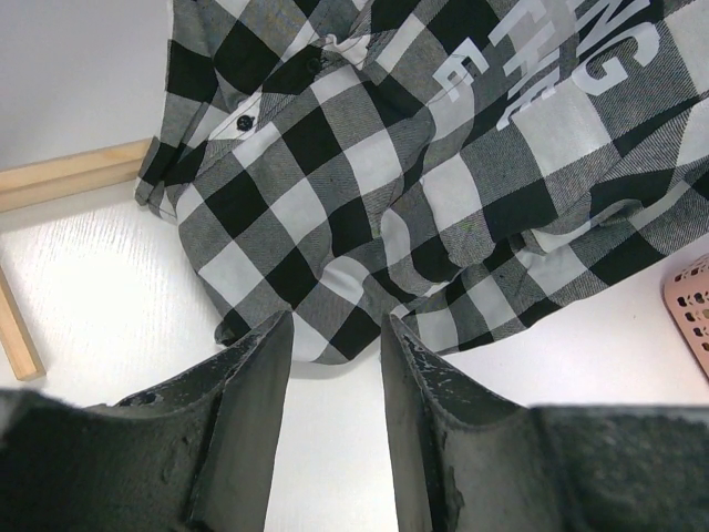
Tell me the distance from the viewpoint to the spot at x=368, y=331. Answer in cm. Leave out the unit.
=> 38.6
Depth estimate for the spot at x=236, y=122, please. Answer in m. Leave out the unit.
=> 0.341
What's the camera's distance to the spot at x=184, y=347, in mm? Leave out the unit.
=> 356
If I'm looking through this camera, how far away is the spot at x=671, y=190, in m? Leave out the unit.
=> 0.236
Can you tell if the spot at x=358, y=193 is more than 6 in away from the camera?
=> yes
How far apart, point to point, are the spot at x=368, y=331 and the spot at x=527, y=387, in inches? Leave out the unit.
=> 8.5
